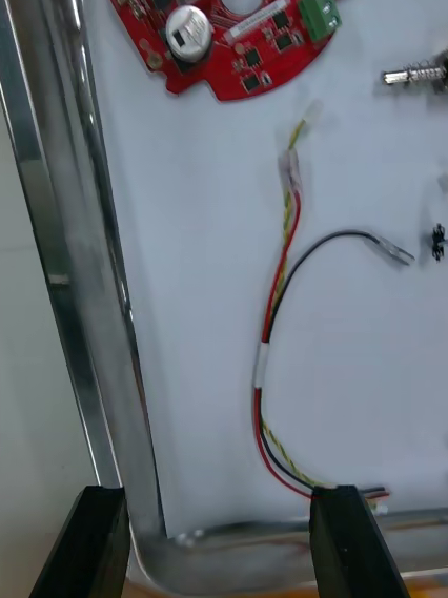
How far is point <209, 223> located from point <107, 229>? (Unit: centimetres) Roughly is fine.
Estimated: 4 centimetres.
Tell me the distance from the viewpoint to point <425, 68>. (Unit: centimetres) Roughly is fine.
It's 17 centimetres away.
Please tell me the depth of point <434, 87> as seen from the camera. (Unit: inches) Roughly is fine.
It's 7 inches away.
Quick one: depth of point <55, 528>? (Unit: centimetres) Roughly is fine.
About 23 centimetres from the camera.
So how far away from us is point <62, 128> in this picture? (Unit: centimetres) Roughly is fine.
That's 16 centimetres.
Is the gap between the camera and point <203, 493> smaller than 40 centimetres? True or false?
True.
